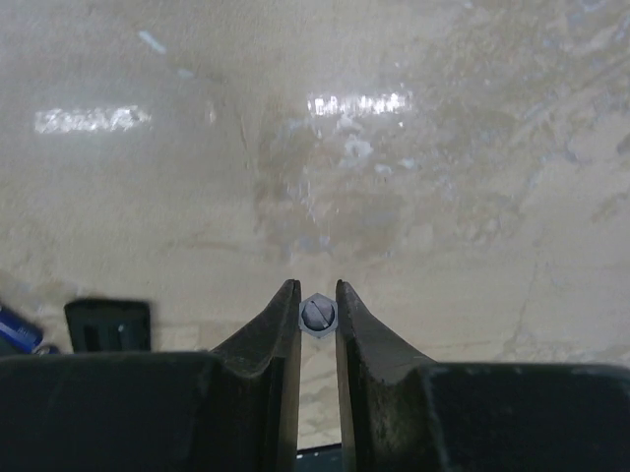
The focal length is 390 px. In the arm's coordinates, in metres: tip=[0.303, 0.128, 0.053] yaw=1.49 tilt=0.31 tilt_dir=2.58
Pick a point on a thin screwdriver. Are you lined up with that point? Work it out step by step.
Thin screwdriver: at (317, 316)
Where the gripper would land: (305, 222)
Error right in the image ≈ -0.004 m
Error up in the image ≈ 0.009 m (measured parallel to the ground, though from here the point appears below the landing spot)
Image right, in the arm's axes = (cos(yaw), sin(yaw)) = (cos(1.49), sin(1.49)) = (0.081, 0.997)
Image up, in the arm's axes = (-sin(yaw), cos(yaw)) = (-0.997, 0.081)
Move = error right × image right + error up × image up = -0.004 × (0.081, 0.997) + 0.009 × (-0.997, 0.081) = (-0.009, -0.003) m
New position = tip + move = (0.303, 0.128) + (-0.009, -0.003) = (0.294, 0.125) m
Length of the move = √((-0.009)² + (-0.003)²) = 0.009 m
Lined up (within 0.02 m)? 0.009 < 0.02, so yes
